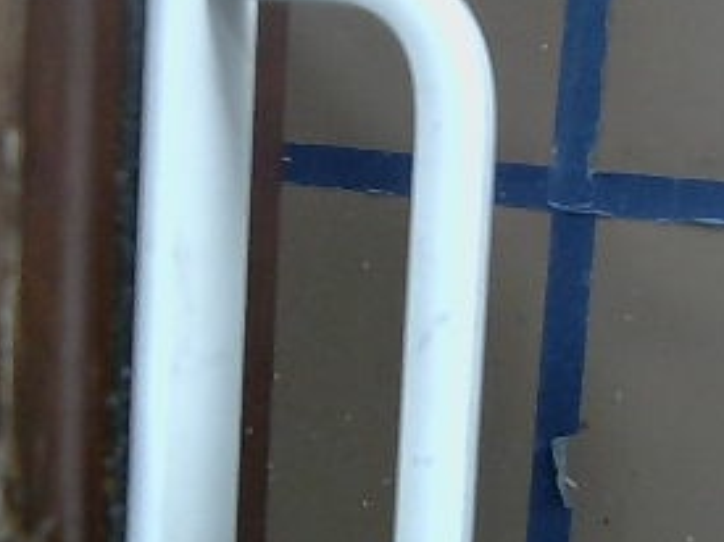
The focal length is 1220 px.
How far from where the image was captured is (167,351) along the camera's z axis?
15.2cm

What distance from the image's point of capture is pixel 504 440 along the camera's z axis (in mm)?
274

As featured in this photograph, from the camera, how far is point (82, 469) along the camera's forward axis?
0.146m

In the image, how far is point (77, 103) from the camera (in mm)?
137

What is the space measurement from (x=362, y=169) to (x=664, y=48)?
74mm

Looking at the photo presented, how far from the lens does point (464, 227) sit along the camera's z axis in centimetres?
14.6

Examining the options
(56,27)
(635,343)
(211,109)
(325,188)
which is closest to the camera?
(56,27)

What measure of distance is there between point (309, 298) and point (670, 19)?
105mm

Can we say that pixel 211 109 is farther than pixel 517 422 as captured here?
No

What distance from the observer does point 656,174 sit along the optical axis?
0.254 metres

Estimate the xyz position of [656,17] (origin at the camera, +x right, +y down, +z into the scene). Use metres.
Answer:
(0.062, -0.054, 0.249)

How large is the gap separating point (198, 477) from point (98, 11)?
61 millimetres

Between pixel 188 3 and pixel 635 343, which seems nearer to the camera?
pixel 188 3

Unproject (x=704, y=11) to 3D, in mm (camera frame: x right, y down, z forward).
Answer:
(71, -54, 245)

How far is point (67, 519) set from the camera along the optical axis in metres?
0.144

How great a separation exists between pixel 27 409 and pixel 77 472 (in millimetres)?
13

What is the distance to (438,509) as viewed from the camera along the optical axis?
0.491 feet

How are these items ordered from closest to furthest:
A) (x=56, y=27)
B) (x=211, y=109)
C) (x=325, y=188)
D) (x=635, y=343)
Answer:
(x=56, y=27)
(x=211, y=109)
(x=635, y=343)
(x=325, y=188)

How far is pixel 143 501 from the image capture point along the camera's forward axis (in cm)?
15.4

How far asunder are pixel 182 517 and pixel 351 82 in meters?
0.141

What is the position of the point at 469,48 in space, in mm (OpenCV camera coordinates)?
(13, -26, 143)

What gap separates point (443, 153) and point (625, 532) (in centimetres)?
14.9
